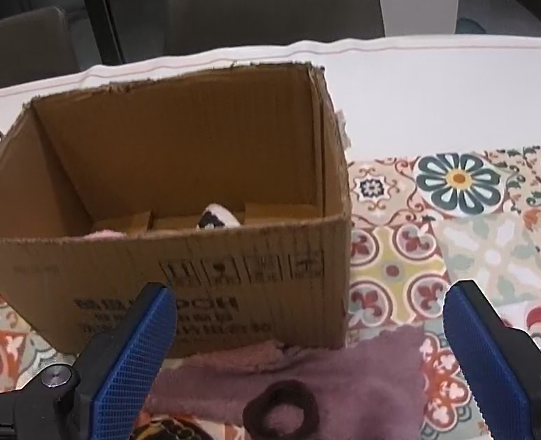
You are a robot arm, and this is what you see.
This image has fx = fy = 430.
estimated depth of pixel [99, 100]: 0.306 metres
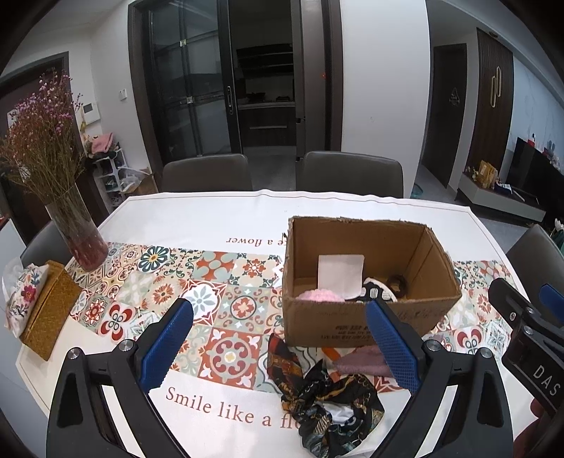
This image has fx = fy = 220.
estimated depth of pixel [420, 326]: 0.243 metres
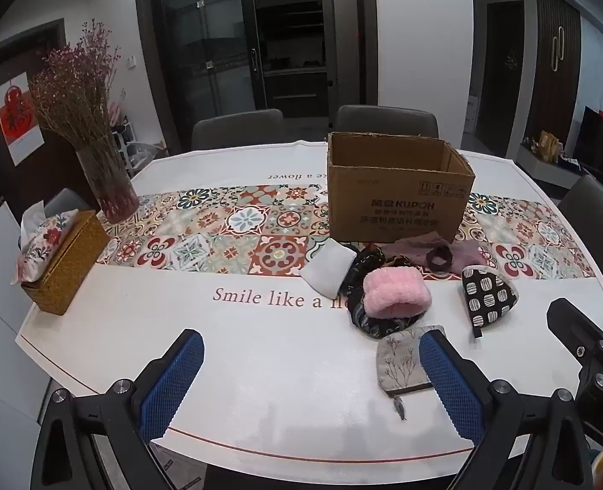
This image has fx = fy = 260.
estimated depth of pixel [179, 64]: 1.432 metres
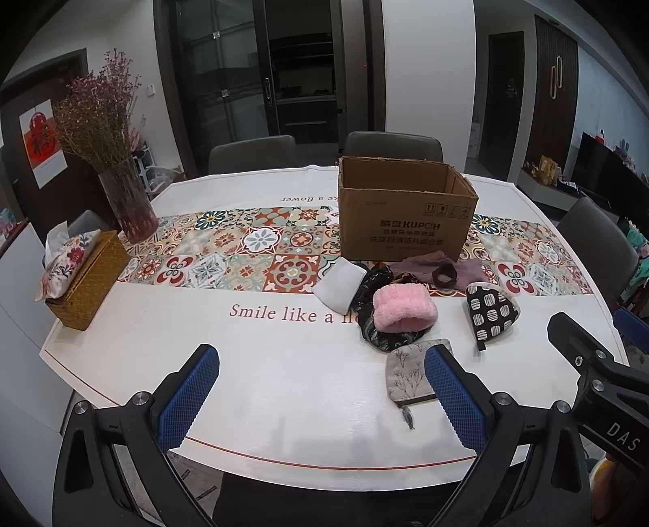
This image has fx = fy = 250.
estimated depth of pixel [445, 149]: 1.394 metres
